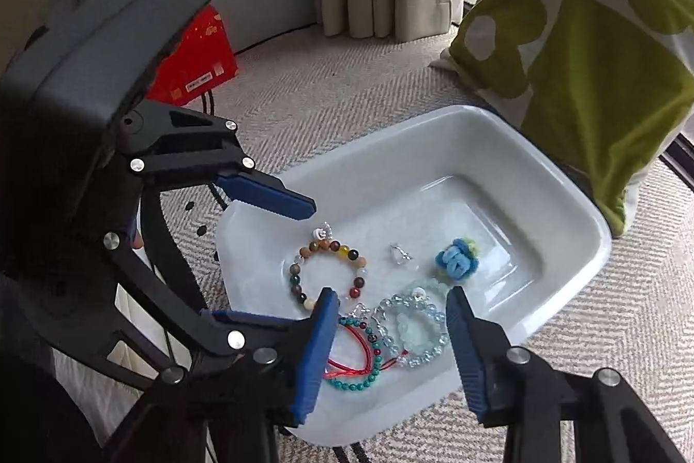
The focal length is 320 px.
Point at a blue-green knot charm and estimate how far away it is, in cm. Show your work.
Position in the image: (456, 260)
Opposite edges: (445, 272), (475, 247)
Size in the image = √((475 - 445)² + (272 - 247)²) = 39 px
Real size ≈ 3.3 cm
Depth = focal length × real size / size in the image = 320 × 3.3 / 39 = 27.1 cm
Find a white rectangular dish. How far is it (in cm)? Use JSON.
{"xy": [563, 180], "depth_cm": 24.7}
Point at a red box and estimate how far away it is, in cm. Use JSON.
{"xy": [196, 61], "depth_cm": 44.5}
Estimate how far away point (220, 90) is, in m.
0.498
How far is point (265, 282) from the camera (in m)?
0.275
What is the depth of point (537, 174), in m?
0.265
